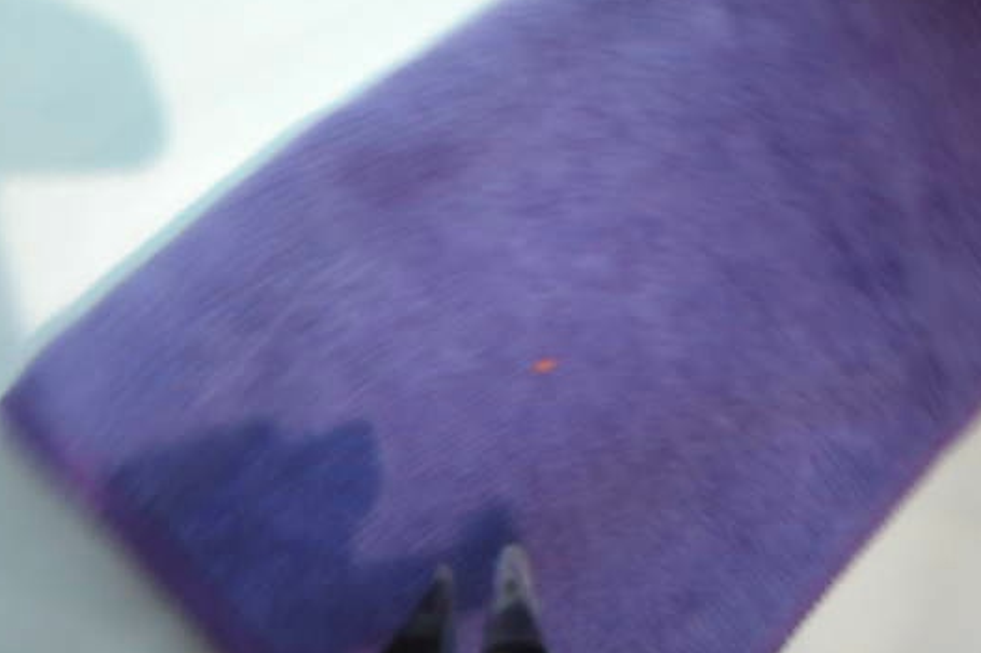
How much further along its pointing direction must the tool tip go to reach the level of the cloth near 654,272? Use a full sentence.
Moving straight along its axis, the tool tip reaches the level of the cloth near 654,272 after 9.0 cm.
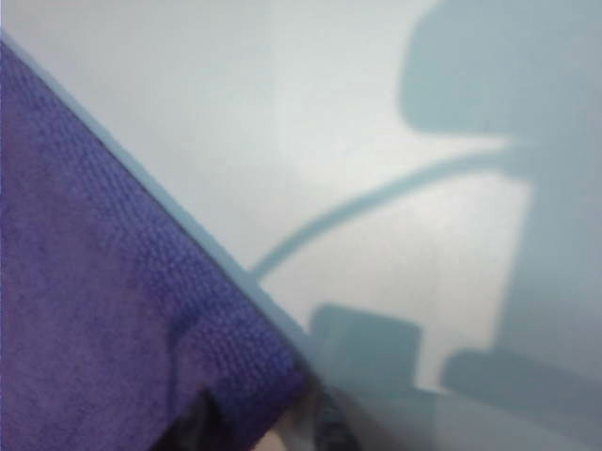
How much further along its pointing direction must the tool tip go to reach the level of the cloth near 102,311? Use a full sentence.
Moving straight along its axis, the tool tip reaches the level of the cloth near 102,311 after 3.1 cm.
